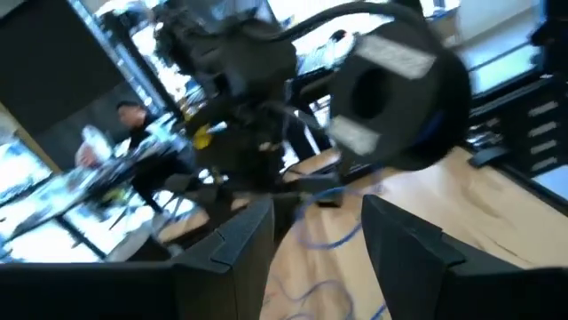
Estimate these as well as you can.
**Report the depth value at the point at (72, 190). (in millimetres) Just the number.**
2175

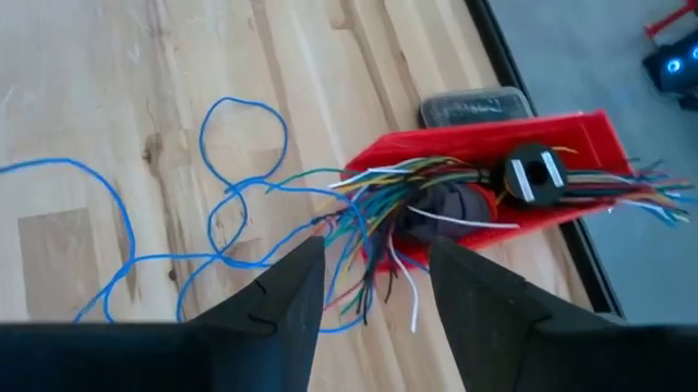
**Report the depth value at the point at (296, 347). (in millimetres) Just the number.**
68

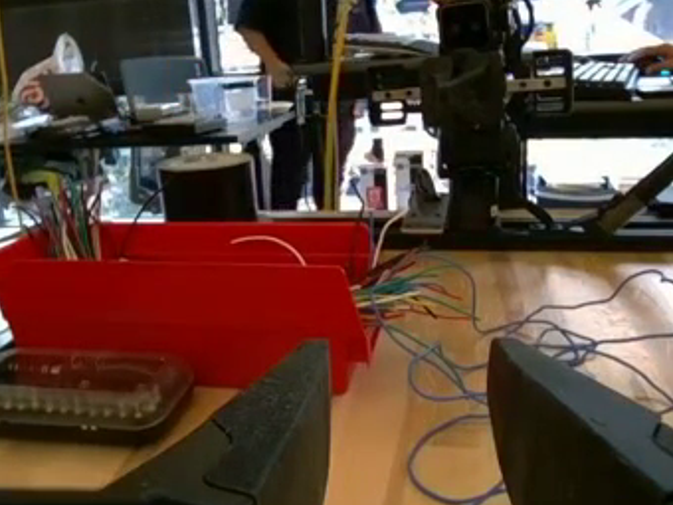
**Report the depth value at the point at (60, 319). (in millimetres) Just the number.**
488

